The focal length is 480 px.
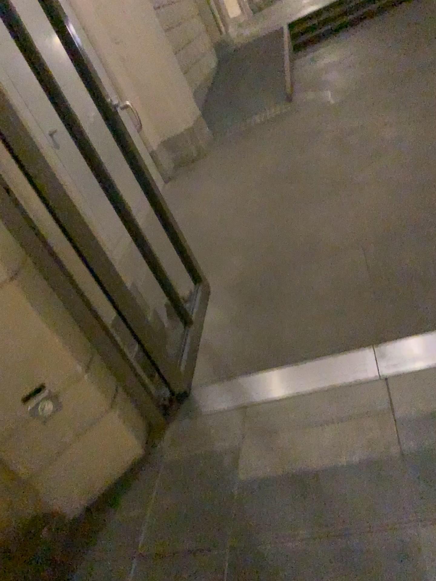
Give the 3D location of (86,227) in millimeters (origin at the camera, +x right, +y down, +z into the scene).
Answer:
(-457, -201, 1688)

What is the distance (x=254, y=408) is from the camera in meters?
1.75

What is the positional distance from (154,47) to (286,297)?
137 inches

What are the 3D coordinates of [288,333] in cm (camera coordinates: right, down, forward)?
(30, 21, 202)

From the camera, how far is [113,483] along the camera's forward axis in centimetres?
174

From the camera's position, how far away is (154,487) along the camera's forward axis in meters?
1.64

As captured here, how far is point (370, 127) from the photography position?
12.2 feet

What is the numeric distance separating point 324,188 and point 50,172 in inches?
79.2

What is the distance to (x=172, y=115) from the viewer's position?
192 inches

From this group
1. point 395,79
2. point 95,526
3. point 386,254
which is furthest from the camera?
point 395,79

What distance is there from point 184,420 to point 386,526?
86 centimetres

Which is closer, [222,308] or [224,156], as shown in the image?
[222,308]

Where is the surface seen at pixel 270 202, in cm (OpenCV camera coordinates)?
(37, -57, 333)

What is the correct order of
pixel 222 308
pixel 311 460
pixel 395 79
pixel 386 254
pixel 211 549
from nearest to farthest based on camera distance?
pixel 211 549 < pixel 311 460 < pixel 386 254 < pixel 222 308 < pixel 395 79

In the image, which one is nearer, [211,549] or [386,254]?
[211,549]

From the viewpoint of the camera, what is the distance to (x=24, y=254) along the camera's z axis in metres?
1.49

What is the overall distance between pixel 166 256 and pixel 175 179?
2.35m

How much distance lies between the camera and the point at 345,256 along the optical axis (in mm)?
2330

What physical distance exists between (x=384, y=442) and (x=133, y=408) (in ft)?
2.94

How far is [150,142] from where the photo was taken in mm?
4898

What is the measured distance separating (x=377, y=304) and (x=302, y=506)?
2.94 feet

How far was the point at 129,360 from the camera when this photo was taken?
1960 millimetres

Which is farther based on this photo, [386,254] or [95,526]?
[386,254]
